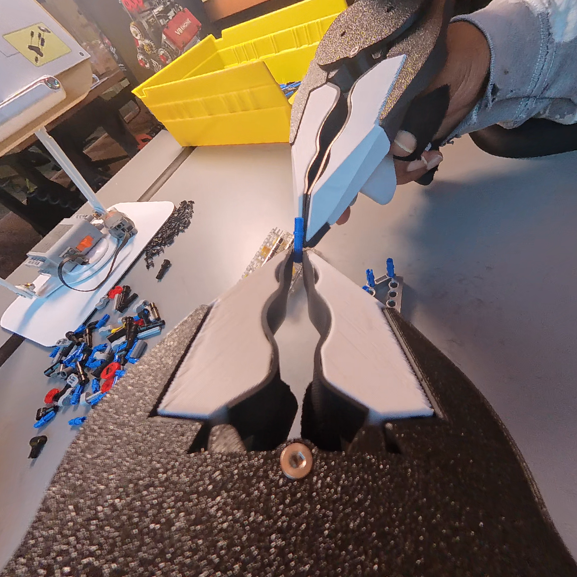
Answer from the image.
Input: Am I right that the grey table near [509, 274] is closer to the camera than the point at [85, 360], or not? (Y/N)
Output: Y.
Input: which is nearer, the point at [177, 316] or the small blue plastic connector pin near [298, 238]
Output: The small blue plastic connector pin near [298, 238], it seems.
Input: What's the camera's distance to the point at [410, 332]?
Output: Around 8.5 cm.
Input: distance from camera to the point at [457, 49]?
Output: That's 16.4 cm.
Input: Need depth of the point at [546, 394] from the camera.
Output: Looks like 14.1 cm.
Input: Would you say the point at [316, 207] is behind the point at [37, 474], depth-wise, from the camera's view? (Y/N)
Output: N.
